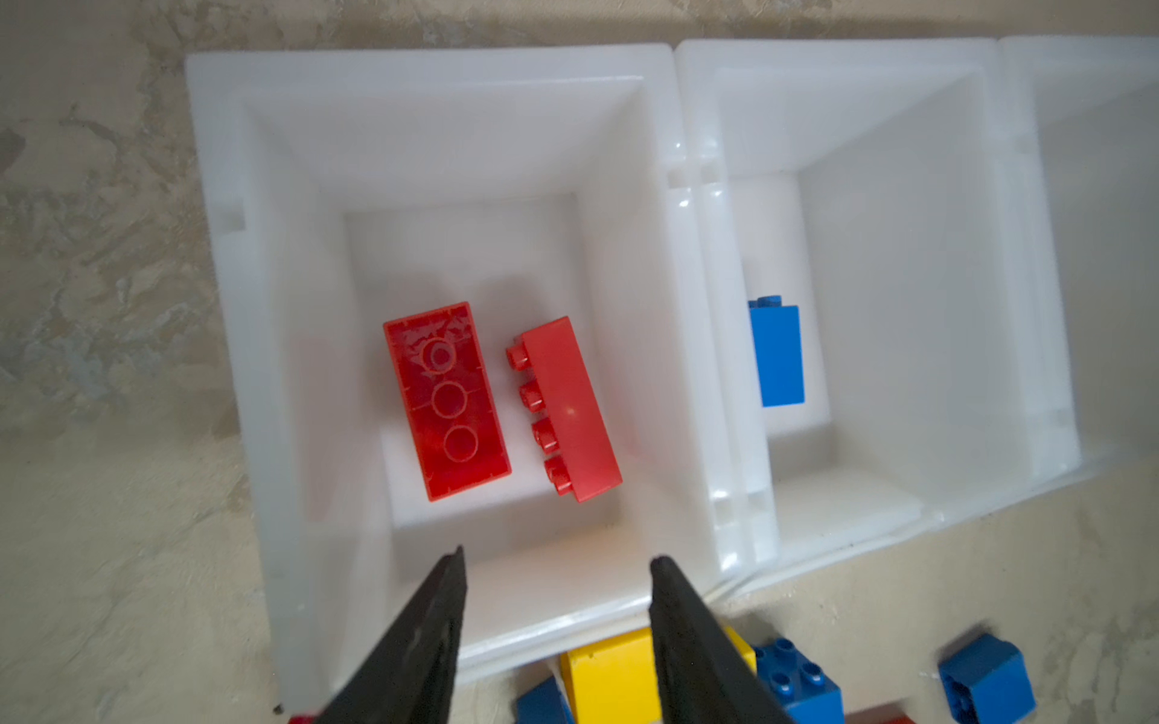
If the slim red lego located at (432,342) and the blue lego located at (984,672) are sorted by x with reverse=True, which ends up last, the blue lego located at (984,672) or the slim red lego located at (432,342)? Answer: The slim red lego.
If this photo were printed on thin paper and held up to a light, would the blue lego located at (984,672) look to the right or left of the slim red lego located at (432,342) when seen from the back? Answer: Left.
Suppose the wrist-camera picture is spun 180 degrees. Of the slim red lego located at (432,342) or the blue lego located at (984,672), which ends up closer to the image's bottom? Answer: The slim red lego.
